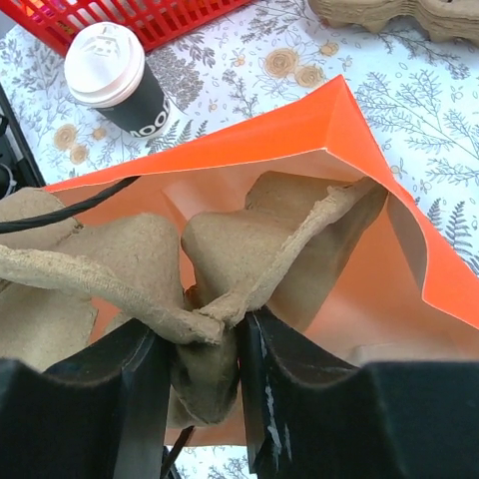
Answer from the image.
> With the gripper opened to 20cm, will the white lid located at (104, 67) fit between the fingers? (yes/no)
Yes
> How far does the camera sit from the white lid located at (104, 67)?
The estimated depth of the white lid located at (104, 67) from the camera is 38.7cm.
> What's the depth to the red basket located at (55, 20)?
The red basket located at (55, 20) lies at roughly 43.6cm from the camera.
